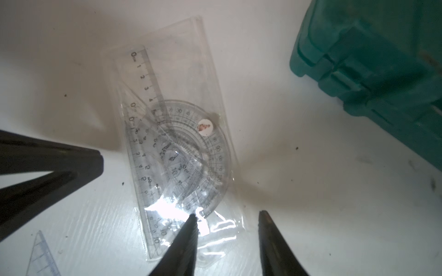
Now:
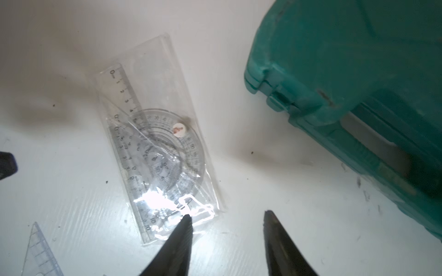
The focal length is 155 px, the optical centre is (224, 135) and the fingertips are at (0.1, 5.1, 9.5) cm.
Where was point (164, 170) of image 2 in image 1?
[182, 173]
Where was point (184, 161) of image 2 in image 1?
[207, 165]
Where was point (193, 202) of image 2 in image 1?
[212, 216]
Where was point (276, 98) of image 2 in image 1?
[345, 73]
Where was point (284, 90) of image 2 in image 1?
[356, 63]
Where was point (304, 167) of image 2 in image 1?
[361, 168]
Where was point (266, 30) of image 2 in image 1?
out of view
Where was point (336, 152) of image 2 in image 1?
[421, 143]
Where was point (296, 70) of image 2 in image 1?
[389, 28]
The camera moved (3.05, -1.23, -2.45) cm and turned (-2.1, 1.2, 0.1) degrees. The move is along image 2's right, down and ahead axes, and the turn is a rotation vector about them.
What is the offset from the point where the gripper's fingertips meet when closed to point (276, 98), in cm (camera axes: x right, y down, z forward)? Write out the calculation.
Match in image 1: (345, 73)
Lens distortion: small
Corrected for the turn = (345, 73) rotated by (2.1, -1.2, -0.1) degrees = (342, 67)
Disparity in x = 342 - 276 = 66 px
Pixels from centre = 342 - 224 = 118 px
Depth = (focal length * move right - pixels from centre * move ahead) / disparity = (155 * 3.05 - 118 * (-2.45)) / 66 = (472.75 - (-289.1)) / 66 = 761.85 / 66 = 11.5 cm
Right of the camera ≈ 3.9 cm
Down from the camera ≈ -2.5 cm
Offset = (right, down, depth) - fingertips = (3.9, -2.5, 11.5) - (0.1, 5.1, 9.5) = (3.8, -7.6, 2.0) cm
If I closed now, would that point be between the fingertips? no
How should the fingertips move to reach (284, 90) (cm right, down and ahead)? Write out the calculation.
Match in image 1: (356, 63)
Lens distortion: small
Corrected for the turn = (356, 63) rotated by (2.1, -1.2, -0.1) degrees = (353, 57)
Disparity in x = 353 - 284 = 69 px
Pixels from centre = 353 - 224 = 129 px
Depth = (focal length * move right - pixels from centre * move ahead) / disparity = (155 * 3.05 - 129 * (-2.45)) / 69 = (472.75 - (-316.05)) / 69 = 788.8 / 69 = 11.4 cm
Right of the camera ≈ 4.4 cm
Down from the camera ≈ -3.0 cm
Offset = (right, down, depth) - fingertips = (4.4, -3.0, 11.4) - (0.1, 5.1, 9.5) = (4.3, -8.1, 1.9) cm
If I closed now, would that point be between the fingertips? no
